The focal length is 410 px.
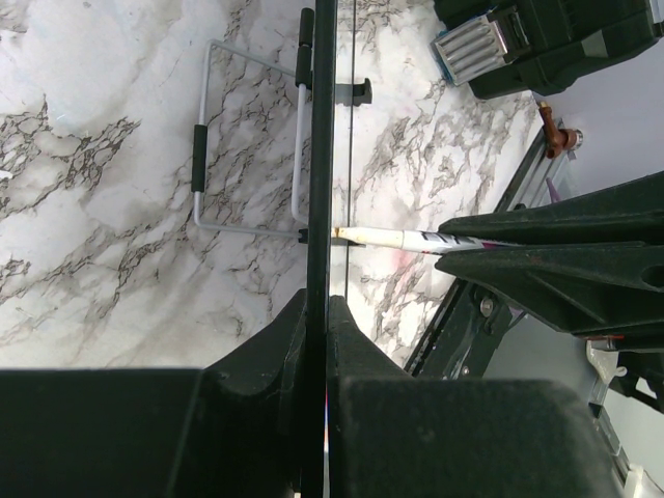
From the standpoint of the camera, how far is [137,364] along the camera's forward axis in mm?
302

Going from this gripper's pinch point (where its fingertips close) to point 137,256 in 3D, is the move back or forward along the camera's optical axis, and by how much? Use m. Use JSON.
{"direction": "forward", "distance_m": 0.151}

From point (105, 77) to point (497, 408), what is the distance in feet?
1.10

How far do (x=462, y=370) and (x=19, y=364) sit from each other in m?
0.49

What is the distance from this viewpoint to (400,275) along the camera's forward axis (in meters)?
0.48

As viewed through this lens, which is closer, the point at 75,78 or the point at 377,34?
the point at 75,78

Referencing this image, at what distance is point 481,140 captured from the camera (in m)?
0.59

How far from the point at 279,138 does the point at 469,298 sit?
0.35 m

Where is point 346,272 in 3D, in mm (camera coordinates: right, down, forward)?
(12, 19, 426)

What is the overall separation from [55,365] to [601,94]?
2.696ft

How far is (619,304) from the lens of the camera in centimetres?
17.3

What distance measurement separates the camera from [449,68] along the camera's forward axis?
520 mm

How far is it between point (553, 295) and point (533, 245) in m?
0.03

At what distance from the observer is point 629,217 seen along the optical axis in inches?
6.04

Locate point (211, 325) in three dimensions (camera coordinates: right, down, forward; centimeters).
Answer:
(-10.3, 5.9, 33.7)

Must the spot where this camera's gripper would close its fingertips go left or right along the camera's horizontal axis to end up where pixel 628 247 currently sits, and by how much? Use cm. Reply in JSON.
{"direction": "right", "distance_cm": 11.7}

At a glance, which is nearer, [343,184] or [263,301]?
[263,301]

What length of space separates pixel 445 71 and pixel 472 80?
4.9 cm

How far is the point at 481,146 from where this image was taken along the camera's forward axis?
23.14 inches

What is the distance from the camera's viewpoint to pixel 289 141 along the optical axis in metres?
0.38

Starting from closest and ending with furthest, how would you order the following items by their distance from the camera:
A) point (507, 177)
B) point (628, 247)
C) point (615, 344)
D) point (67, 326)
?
point (628, 247) < point (615, 344) < point (67, 326) < point (507, 177)

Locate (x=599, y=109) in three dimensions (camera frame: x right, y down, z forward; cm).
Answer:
(45.2, -24.7, 68.7)

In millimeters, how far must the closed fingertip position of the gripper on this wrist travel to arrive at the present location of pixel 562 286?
110

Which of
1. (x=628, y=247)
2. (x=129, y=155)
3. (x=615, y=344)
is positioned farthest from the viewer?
(x=129, y=155)

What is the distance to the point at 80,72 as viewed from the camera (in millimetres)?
275

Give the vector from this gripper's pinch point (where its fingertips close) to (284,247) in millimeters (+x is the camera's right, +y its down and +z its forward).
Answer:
(-40, -25, 232)
